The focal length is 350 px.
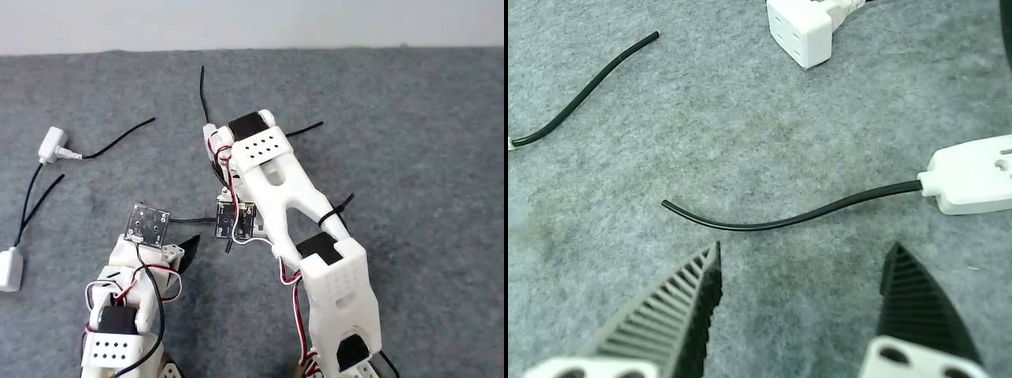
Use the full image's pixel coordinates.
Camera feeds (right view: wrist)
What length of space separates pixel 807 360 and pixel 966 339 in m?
0.087

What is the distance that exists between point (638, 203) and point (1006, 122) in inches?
7.74

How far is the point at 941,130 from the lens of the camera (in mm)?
184

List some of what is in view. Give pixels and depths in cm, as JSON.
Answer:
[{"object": "white multi-hole block", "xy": [803, 26], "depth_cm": 20.0}]

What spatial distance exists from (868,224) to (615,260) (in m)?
0.129

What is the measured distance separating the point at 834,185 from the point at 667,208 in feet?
0.288

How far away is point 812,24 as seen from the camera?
200 millimetres

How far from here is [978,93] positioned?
0.190 metres

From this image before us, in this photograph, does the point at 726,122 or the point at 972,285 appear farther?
the point at 726,122

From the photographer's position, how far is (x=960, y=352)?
0.070 meters

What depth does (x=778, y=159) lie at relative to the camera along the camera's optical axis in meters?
0.195

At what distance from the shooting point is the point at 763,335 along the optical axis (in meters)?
0.155

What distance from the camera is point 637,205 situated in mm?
198

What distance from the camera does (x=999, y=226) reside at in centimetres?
15.8

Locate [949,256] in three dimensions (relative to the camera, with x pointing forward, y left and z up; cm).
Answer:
(15.6, -8.3, -2.9)

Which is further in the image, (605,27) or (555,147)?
(605,27)

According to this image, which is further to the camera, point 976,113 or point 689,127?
point 689,127

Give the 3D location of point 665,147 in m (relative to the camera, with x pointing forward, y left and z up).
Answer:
(0.213, 0.056, 0.025)
